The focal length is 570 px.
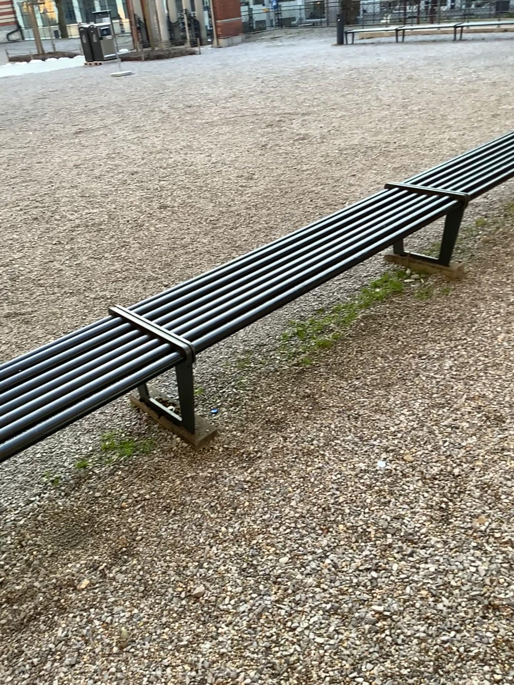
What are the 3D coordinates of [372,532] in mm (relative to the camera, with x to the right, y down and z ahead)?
(382, 648, 1855)

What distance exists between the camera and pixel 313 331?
2.99 metres

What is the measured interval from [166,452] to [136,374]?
49 cm

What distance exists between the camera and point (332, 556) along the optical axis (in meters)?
1.79

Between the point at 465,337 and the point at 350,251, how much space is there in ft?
2.40

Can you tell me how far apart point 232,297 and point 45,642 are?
4.59 ft

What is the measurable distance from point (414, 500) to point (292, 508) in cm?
43

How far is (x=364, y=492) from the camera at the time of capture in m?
2.01

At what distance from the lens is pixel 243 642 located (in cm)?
157

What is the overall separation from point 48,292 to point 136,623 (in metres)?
2.69

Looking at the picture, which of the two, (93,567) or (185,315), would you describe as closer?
(93,567)

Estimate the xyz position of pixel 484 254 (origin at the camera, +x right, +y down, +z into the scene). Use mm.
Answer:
(1496, -529, 3697)

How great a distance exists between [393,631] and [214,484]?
825mm

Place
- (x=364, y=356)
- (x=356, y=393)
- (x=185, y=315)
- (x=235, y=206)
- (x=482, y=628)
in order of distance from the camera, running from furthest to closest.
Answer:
(x=235, y=206)
(x=364, y=356)
(x=356, y=393)
(x=185, y=315)
(x=482, y=628)

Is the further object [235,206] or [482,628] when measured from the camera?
[235,206]

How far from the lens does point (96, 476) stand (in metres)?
2.24

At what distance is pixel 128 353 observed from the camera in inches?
82.9

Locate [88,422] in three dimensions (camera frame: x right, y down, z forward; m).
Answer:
(-0.75, 0.39, 2.52)

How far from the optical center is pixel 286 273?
2.56m

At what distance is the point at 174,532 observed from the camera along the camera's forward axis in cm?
195

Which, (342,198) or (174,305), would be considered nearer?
(174,305)

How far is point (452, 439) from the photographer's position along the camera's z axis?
87.1 inches

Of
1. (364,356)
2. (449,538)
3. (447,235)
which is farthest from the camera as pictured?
(447,235)
